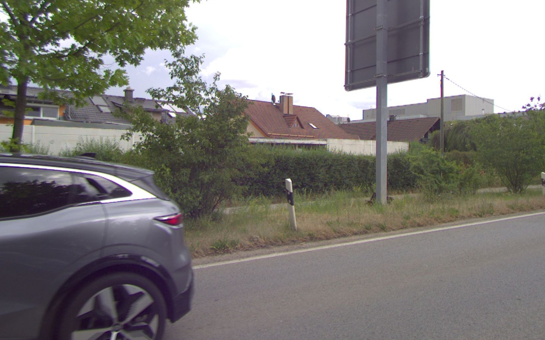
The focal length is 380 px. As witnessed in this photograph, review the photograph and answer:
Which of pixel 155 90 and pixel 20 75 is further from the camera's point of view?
pixel 155 90

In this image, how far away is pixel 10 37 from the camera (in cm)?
604

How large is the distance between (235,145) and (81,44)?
4.29m

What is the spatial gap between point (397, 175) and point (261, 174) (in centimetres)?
818

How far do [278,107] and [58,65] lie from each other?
38154 mm

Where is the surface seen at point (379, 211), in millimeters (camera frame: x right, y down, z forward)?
(2605, 974, 9532)

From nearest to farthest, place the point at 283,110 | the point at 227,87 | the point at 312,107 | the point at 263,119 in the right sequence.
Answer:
the point at 227,87
the point at 263,119
the point at 283,110
the point at 312,107

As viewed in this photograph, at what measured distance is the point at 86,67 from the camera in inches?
227

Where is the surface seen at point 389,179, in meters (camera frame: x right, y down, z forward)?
(5.89, 0.46, 19.73)

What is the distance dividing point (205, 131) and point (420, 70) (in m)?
7.35

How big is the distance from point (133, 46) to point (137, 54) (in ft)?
0.71

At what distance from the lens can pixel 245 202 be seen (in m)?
3.19

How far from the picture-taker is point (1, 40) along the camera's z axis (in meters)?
5.41

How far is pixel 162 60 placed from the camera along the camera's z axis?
7.08m

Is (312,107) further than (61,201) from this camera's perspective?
Yes

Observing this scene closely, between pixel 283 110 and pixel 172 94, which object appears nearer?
pixel 172 94

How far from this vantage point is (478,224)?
29.0ft

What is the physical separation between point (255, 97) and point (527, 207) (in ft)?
114

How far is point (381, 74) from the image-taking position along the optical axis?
12147 millimetres

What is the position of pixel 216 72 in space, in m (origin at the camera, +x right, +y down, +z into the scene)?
(-1.20, -2.01, 7.95)

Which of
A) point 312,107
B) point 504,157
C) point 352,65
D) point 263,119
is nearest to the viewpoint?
point 352,65

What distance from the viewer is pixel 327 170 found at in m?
17.0

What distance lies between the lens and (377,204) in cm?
1032
